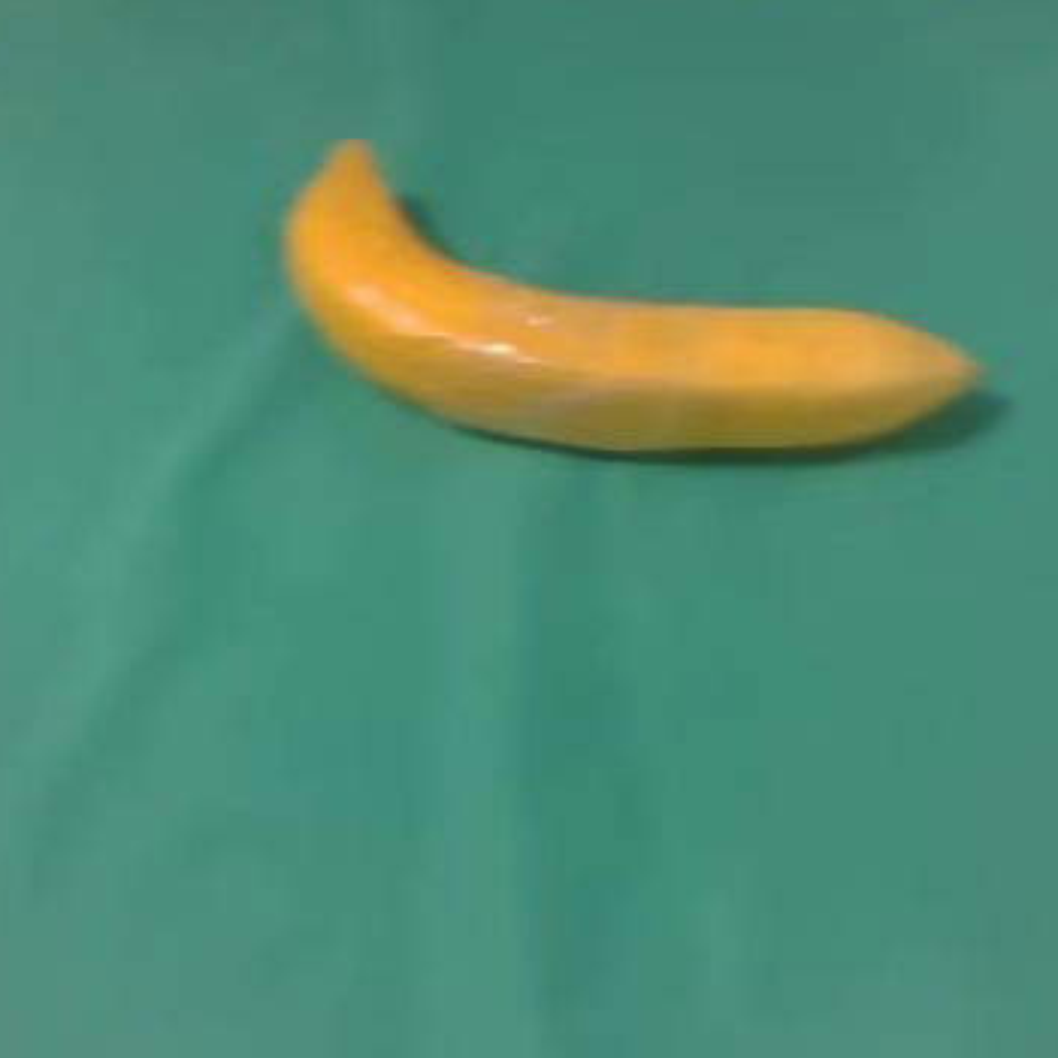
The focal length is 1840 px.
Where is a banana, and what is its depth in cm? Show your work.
Location: (515, 358)
Edges: (288, 243), (873, 438)
Size in the image = sqrt((873 - 288)^2 + (438 - 243)^2) = 617 px
True size: about 15.6 cm
Distance from the camera = focal length * true size / size in the image = 1840 * 15.6 / 617 = 46.5 cm
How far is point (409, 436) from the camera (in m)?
0.469
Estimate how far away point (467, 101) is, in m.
0.556
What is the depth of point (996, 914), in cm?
37.7
